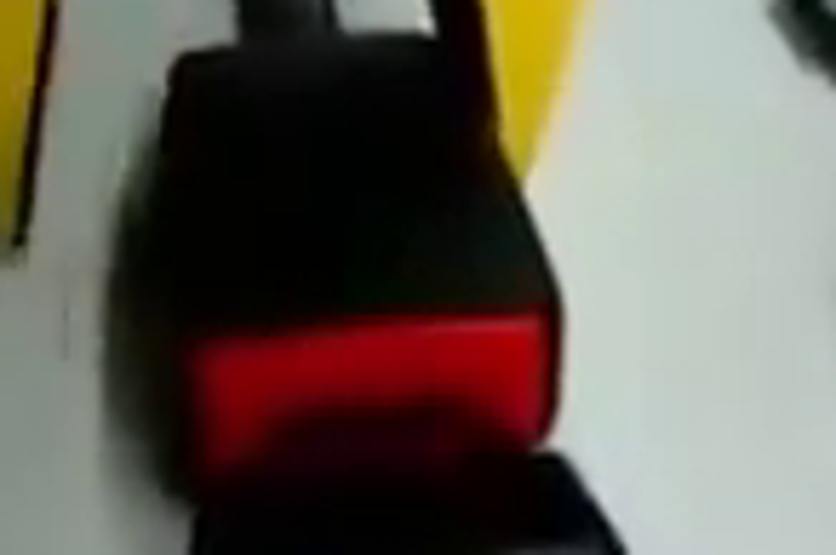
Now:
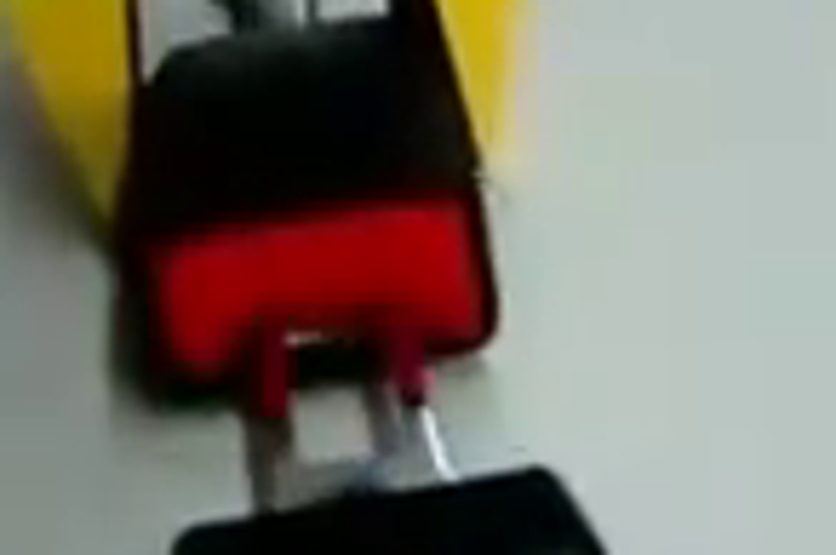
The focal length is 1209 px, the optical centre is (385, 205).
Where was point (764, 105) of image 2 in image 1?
out of view
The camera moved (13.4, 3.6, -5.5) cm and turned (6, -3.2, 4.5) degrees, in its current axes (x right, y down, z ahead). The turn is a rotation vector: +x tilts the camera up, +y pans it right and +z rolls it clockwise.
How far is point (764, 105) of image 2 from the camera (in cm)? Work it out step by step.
Same point in image 1: out of view, so can't triangulate
Depth ≈ 22.6 cm
